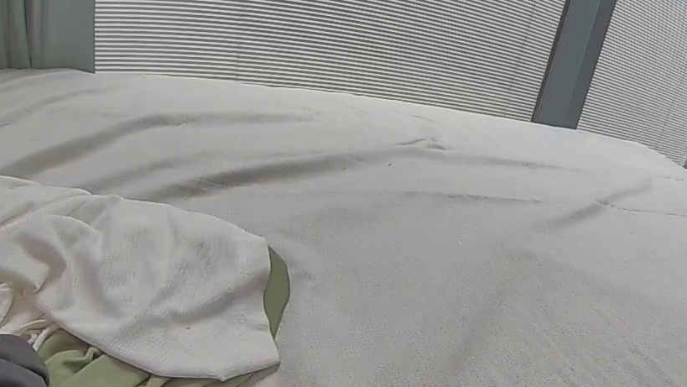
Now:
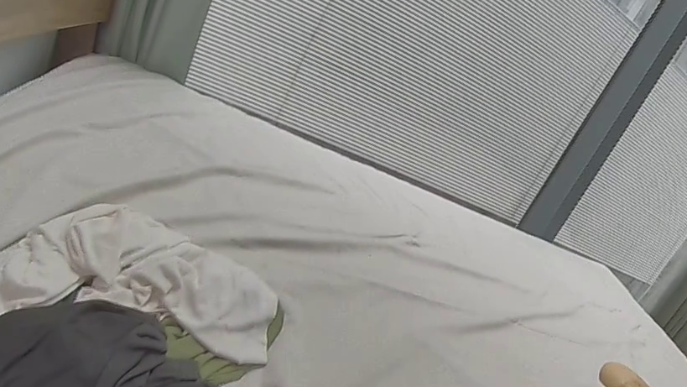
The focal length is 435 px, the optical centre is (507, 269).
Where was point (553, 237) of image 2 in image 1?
[575, 125]
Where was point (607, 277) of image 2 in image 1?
[647, 151]
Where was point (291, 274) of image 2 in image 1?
[283, 209]
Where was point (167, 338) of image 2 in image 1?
[49, 378]
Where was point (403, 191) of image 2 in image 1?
[396, 106]
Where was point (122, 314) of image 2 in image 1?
out of view
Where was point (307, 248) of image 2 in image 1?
[297, 174]
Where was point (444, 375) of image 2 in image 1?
[576, 288]
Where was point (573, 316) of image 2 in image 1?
[653, 190]
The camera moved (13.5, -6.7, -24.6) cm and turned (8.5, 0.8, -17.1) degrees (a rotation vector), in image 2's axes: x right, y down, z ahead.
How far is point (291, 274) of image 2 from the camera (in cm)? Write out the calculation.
Match in image 1: (283, 209)
Lens distortion: too large to triangulate
Depth by eye ≈ 61.7 cm
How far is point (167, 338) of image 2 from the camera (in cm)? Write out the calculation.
Match in image 1: (49, 378)
Lens distortion: too large to triangulate
Depth by eye ≈ 37.5 cm
